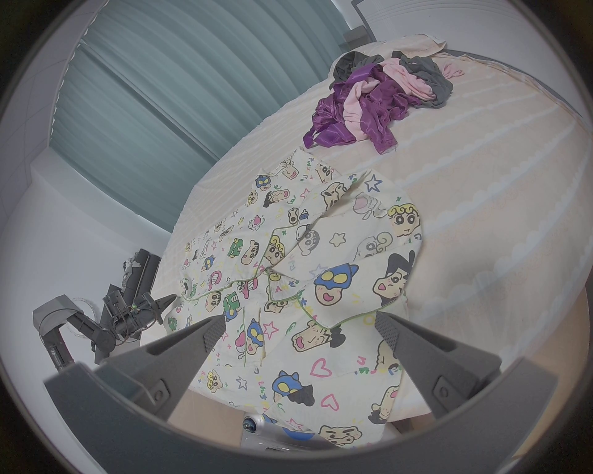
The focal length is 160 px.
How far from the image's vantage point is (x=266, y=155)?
0.54 meters

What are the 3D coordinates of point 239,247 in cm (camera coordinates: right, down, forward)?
(-12.2, 2.1, 33.3)

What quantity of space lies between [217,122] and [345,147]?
4.829 feet

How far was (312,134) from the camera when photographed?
16.03 inches

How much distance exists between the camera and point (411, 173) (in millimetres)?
185

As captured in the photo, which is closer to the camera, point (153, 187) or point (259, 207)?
point (259, 207)

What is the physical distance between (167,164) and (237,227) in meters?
1.76

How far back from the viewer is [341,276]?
15.3 cm

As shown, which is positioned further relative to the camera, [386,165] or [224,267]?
[224,267]

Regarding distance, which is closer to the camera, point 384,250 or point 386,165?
point 384,250

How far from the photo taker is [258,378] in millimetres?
162

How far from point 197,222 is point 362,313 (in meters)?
0.74

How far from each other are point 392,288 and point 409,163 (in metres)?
0.19

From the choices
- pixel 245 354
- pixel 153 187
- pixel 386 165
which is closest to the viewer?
pixel 245 354

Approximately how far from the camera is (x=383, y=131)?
0.722ft

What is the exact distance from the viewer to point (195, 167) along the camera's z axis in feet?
4.81

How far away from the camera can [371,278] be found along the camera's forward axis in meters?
0.14

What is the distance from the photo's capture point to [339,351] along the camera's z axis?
0.440 feet

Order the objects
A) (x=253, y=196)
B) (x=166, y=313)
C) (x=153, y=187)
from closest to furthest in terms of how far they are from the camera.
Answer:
(x=253, y=196) < (x=166, y=313) < (x=153, y=187)

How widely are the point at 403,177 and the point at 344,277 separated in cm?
16.7

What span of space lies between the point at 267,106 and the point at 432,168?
58.49 inches

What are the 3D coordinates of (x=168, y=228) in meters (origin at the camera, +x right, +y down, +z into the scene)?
(-1.977, -0.131, 2.088)

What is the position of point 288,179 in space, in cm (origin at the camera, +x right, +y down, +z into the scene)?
(-1.4, -12.1, 32.4)
